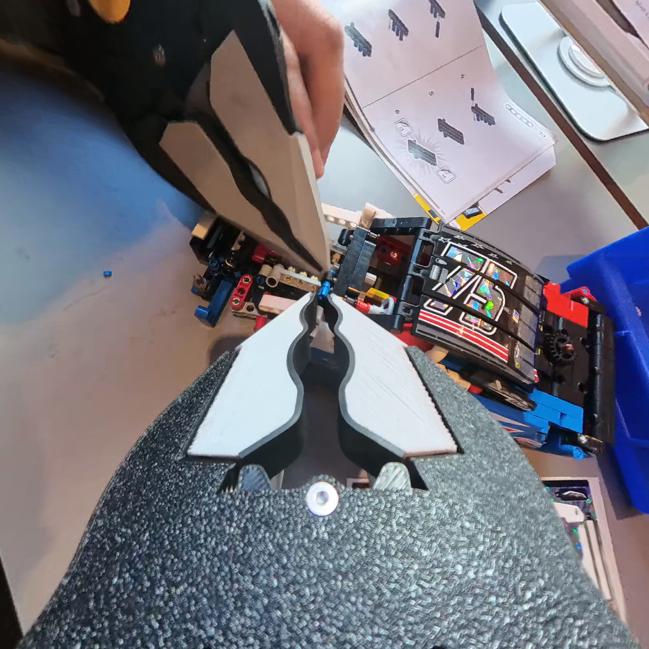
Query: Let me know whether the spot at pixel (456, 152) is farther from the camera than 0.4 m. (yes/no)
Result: No.
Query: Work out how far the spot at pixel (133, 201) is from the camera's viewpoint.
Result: About 20 cm.
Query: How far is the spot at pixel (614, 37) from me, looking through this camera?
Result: About 25 cm.
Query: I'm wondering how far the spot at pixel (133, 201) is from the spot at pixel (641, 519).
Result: About 46 cm.
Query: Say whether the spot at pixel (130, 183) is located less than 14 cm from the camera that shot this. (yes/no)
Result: No.
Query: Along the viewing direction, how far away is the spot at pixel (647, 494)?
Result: About 20 cm.
